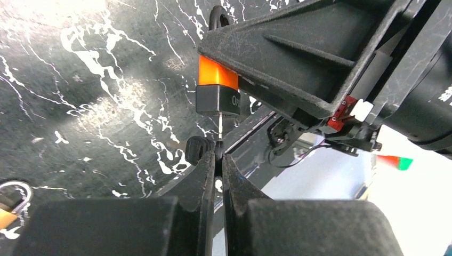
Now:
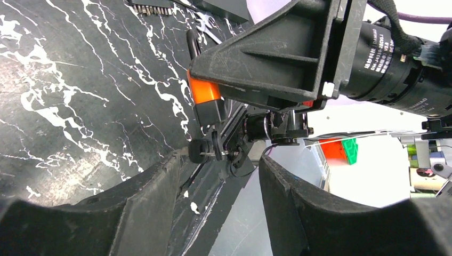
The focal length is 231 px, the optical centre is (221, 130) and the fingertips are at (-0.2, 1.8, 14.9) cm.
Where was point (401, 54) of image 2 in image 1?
out of view
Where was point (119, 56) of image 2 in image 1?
[179, 2]
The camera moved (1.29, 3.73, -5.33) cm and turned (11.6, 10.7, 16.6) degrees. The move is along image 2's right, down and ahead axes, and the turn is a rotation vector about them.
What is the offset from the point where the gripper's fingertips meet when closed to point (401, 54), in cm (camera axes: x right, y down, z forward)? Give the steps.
In image 1: out of view, so can't triangulate
Depth by eye ≈ 16.2 cm
Right of the camera ≈ 12.8 cm
Down from the camera ≈ -5.4 cm
From the fingertips = (right, down, depth) - fingertips = (12.8, -5.4, 16.2) - (-0.2, 1.8, 14.9) = (13.0, -7.2, 1.3) cm
Is that point where the fingertips would close? no
